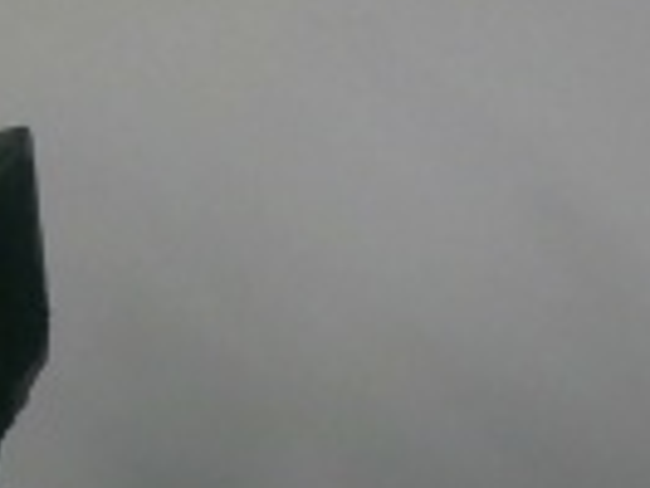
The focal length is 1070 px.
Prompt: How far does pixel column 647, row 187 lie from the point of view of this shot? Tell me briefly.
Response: In camera coordinates, pixel column 647, row 187 has a depth of 7.8 in.

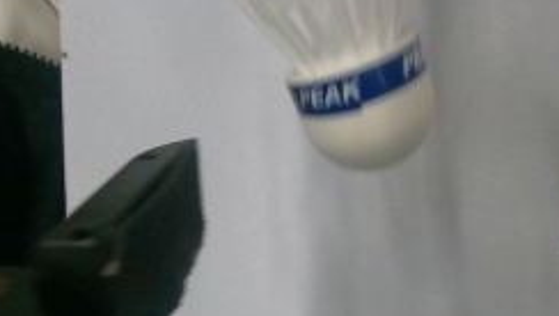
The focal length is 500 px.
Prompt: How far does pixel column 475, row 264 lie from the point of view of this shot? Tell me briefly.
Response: In camera coordinates, pixel column 475, row 264 has a depth of 7.1 in.

